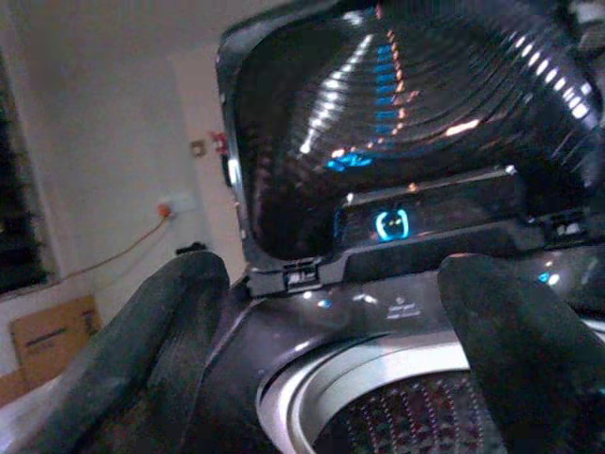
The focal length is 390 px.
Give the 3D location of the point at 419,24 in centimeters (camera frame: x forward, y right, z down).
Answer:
(43.9, 13.0, -23.5)

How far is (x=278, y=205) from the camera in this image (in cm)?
46.2

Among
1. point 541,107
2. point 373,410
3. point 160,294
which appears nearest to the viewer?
point 160,294

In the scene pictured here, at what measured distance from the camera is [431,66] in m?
0.43

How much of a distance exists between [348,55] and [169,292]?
44.3 centimetres

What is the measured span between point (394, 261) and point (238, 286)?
198mm

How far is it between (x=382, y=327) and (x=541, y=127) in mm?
294

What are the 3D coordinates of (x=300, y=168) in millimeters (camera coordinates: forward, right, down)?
(454, -8, -70)

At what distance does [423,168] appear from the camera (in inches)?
17.26

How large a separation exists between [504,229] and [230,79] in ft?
1.26

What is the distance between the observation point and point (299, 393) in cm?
44.2

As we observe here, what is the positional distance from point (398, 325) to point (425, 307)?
1.61 inches

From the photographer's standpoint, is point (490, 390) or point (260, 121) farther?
point (260, 121)

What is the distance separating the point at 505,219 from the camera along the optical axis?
0.45m

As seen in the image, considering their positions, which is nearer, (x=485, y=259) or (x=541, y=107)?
(x=485, y=259)

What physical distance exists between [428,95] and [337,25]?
0.457 ft

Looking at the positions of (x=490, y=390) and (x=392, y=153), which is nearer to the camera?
(x=490, y=390)

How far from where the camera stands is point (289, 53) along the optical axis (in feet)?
1.52

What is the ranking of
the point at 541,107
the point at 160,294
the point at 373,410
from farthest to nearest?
1. the point at 373,410
2. the point at 541,107
3. the point at 160,294

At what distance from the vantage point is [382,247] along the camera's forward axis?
47.5 cm

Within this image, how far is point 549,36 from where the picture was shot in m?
0.41

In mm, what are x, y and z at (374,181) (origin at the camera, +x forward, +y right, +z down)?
(447, 79, -54)

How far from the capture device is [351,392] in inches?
20.44
